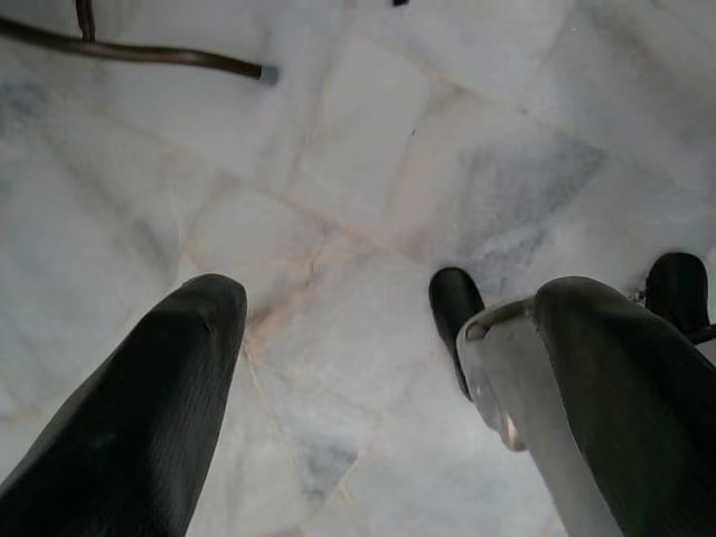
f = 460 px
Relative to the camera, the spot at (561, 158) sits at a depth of 594 millimeters.
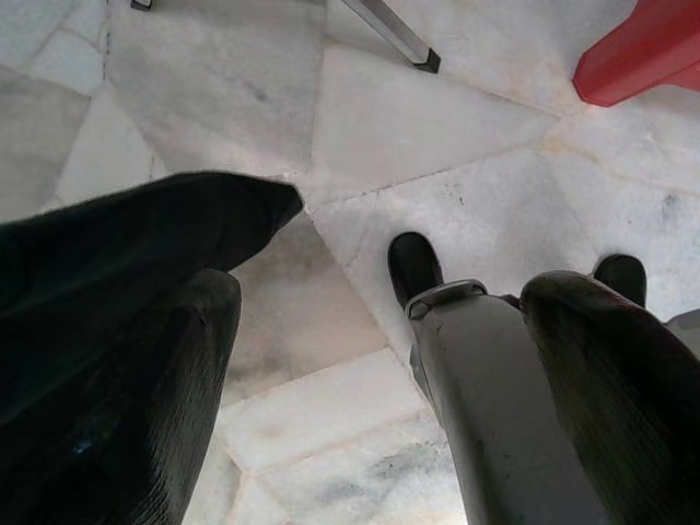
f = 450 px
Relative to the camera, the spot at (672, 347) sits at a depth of 65 millimeters.
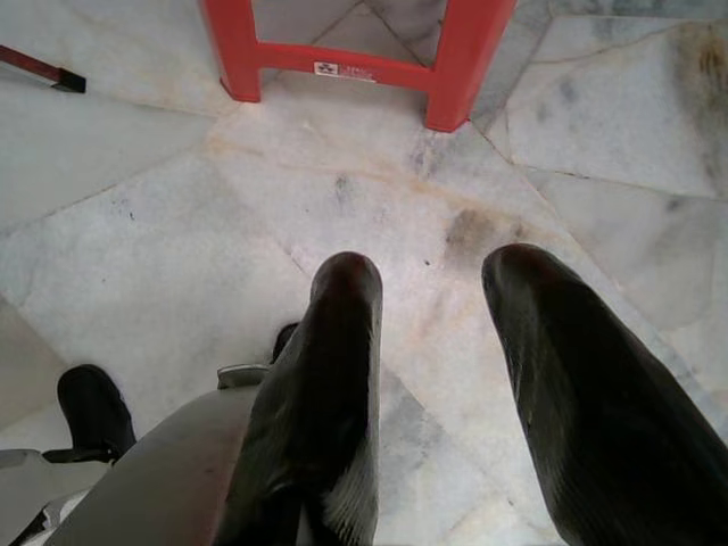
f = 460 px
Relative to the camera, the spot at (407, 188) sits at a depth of 638 millimeters.
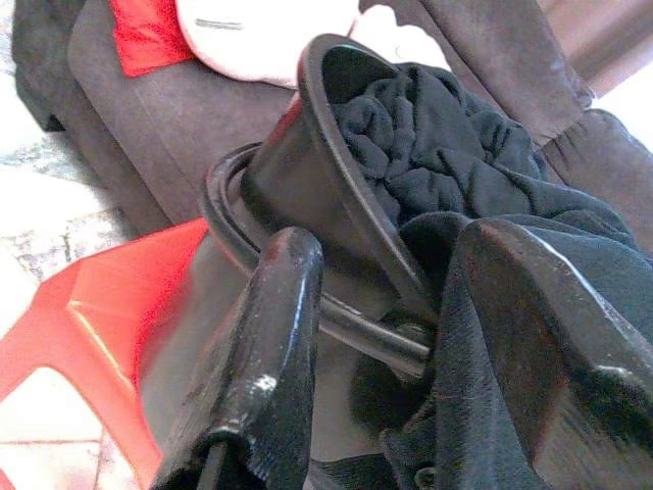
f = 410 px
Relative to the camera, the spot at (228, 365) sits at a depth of 60 millimeters.
